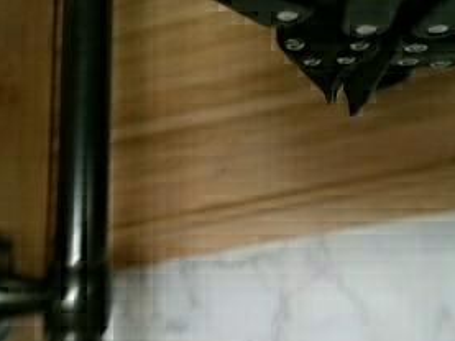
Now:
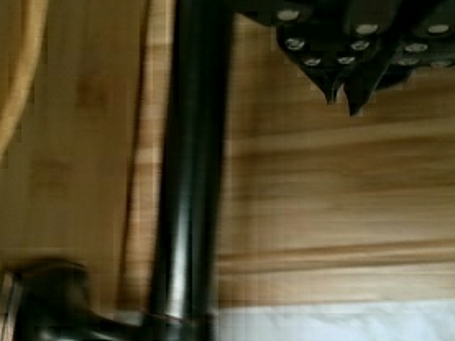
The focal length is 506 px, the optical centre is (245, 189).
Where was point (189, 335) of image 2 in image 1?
[88, 277]
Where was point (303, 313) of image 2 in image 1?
[207, 264]
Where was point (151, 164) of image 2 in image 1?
hidden
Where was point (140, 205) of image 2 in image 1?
hidden
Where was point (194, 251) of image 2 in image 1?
[88, 211]
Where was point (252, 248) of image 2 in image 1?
[158, 213]
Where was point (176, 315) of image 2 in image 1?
[76, 261]
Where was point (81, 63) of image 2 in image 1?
out of view
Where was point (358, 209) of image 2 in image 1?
[241, 172]
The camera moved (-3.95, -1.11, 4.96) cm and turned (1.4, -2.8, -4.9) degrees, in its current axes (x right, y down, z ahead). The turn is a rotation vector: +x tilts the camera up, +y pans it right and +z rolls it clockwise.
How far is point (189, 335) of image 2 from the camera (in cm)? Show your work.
Match in image 1: (88, 277)
Lens distortion: small
With the camera's turn undone = (88, 277) rotated by (-1.4, 2.8, 4.9) degrees = (107, 276)
Shift in x = 107 - 189 = -82 px
Pixels from centre = 107 - 245 = -138 px
Depth = (focal length × move right - pixels from centre × move ahead) / shift = (506 × (-3.95) - (-138) × 4.96) / (-82) = (-1998.7 - (-684.48)) / (-82) = -1314.22 / (-82) = 16.0 cm
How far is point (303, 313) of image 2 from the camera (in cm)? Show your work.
Match in image 1: (207, 264)
Lens distortion: small
With the camera's turn undone = (207, 264) rotated by (-1.4, 2.8, 4.9) degrees = (225, 274)
Shift in x = 225 - 303 = -78 px
Pixels from centre = 225 - 245 = -20 px
Depth = (focal length × move right - pixels from centre × move ahead) / shift = (506 × (-3.95) - (-20) × 4.96) / (-78) = (-1998.7 - (-99.2)) / (-78) = -1899.5 / (-78) = 24.4 cm
